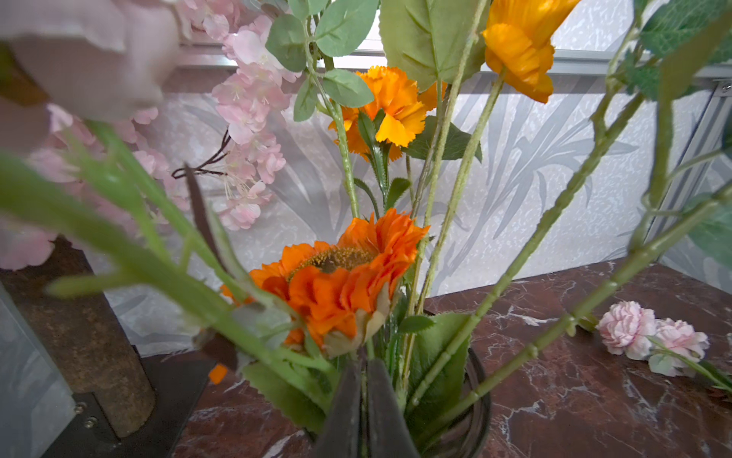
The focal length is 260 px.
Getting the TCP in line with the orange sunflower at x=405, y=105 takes 28 mm to the right and 78 mm up.
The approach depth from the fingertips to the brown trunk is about 113 mm.
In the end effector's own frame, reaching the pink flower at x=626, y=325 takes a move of 361 mm to the right, 183 mm down and 195 mm forward.
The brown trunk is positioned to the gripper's left.
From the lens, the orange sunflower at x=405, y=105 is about 176 mm away.
